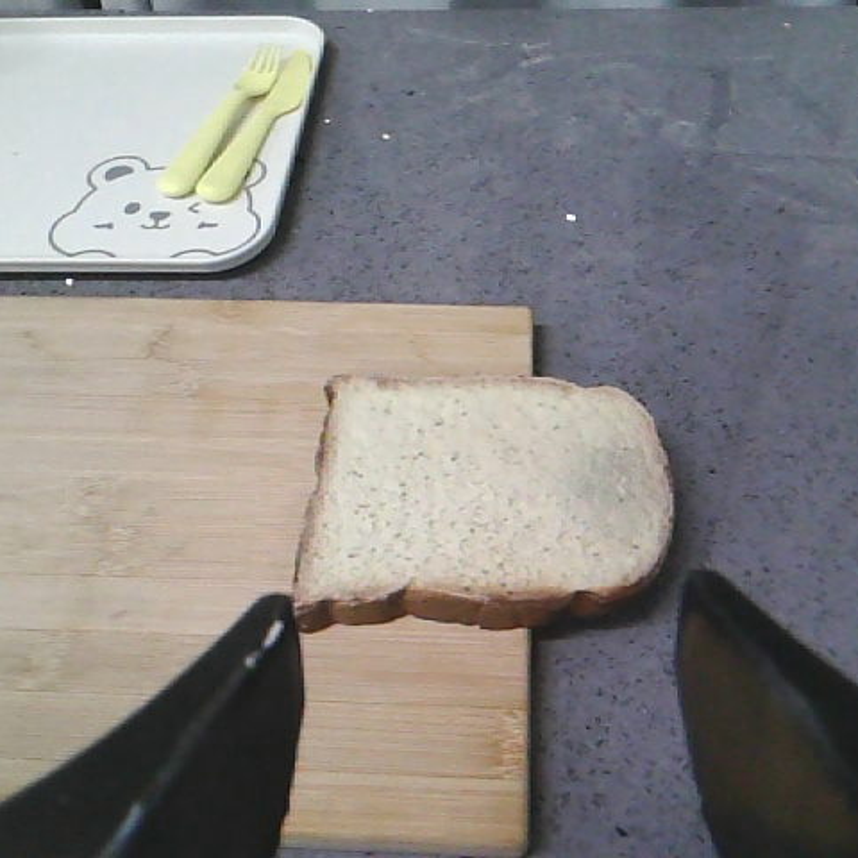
Q: How far apart are the fingertips and the wooden cutting board at (113, 447)?
(A) 0.181 m (B) 0.300 m (C) 0.498 m
A: B
Q: How far apart are the jaw tips and the bread at (487, 501)?
(A) 0.216 m (B) 0.128 m
A: A
